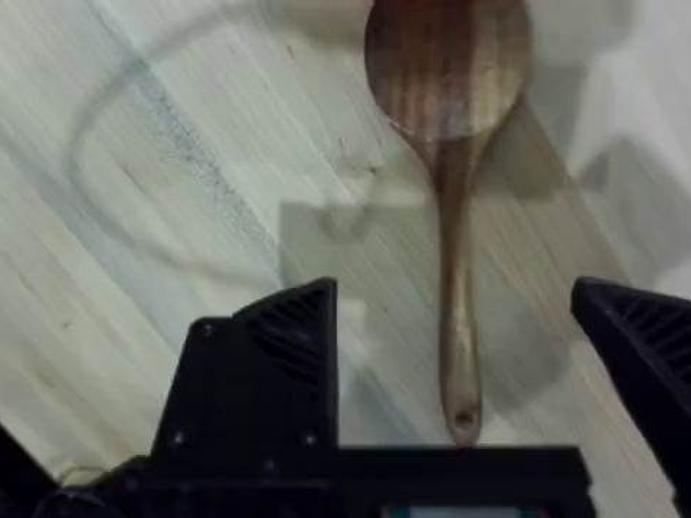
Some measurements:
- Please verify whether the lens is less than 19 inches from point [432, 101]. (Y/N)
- Y
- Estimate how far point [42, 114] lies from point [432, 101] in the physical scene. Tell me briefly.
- They're about 7.7 inches apart.
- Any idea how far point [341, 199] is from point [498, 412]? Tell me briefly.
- It's about 5.6 inches.
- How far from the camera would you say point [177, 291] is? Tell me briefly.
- The depth is 11.1 inches.
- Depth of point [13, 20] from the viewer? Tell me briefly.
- I'd say 10.1 inches.
